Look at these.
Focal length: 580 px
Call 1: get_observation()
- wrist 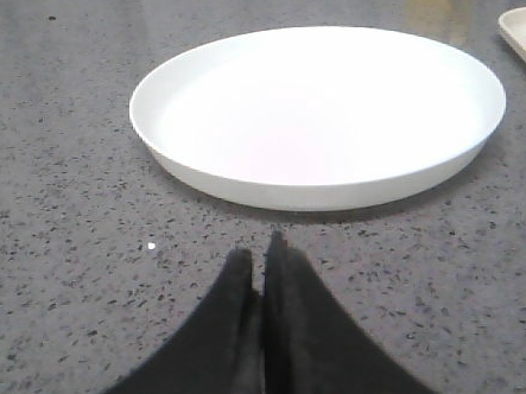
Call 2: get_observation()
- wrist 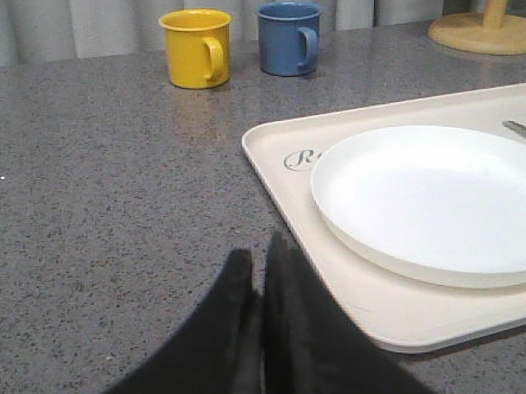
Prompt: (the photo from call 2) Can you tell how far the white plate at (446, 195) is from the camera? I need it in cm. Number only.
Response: 42.1

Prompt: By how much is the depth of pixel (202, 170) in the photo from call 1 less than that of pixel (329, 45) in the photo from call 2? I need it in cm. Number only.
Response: 50.8

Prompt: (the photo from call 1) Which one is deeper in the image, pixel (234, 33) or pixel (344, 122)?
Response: pixel (234, 33)

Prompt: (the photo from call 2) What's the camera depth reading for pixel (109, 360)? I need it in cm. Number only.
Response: 30.5

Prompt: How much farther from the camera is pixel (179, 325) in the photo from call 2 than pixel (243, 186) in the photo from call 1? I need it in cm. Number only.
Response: 9.2

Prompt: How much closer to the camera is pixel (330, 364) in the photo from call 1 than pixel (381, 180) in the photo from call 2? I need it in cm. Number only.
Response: 36.2

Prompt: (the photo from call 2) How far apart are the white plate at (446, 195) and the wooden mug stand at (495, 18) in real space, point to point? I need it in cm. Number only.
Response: 41.9

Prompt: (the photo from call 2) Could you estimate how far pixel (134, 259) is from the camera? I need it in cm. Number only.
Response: 37.3

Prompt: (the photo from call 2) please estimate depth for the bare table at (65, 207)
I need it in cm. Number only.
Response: 42.6

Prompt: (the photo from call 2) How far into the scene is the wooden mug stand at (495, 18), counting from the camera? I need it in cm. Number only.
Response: 73.2

